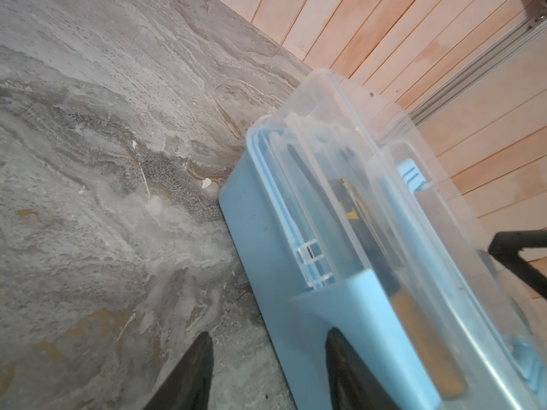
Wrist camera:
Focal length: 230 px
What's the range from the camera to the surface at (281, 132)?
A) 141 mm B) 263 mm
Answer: A) 141 mm
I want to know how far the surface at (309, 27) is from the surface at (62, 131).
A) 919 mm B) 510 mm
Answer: B) 510 mm
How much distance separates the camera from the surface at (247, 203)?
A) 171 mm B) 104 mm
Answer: A) 171 mm
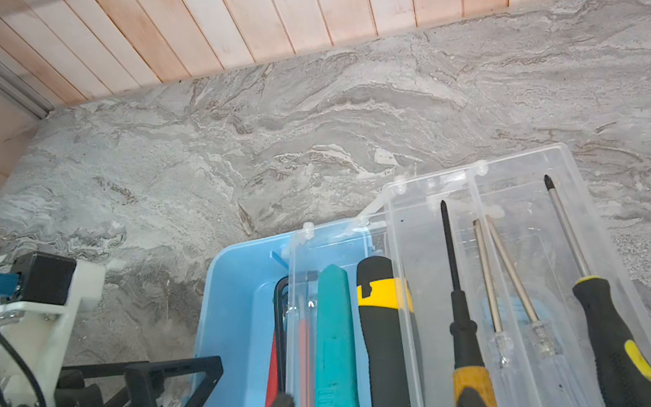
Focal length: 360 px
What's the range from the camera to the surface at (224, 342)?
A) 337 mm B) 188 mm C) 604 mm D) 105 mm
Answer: A) 337 mm
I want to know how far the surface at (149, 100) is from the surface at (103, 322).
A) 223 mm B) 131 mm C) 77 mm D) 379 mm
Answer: D) 379 mm
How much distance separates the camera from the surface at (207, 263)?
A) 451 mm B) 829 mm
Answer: A) 451 mm
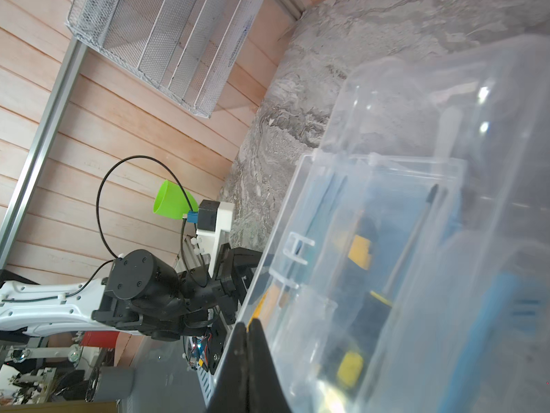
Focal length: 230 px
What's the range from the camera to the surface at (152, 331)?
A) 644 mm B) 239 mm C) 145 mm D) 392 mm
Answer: D) 392 mm
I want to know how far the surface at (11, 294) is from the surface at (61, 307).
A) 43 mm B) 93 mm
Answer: B) 93 mm
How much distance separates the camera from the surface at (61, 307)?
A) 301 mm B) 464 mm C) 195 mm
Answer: A) 301 mm
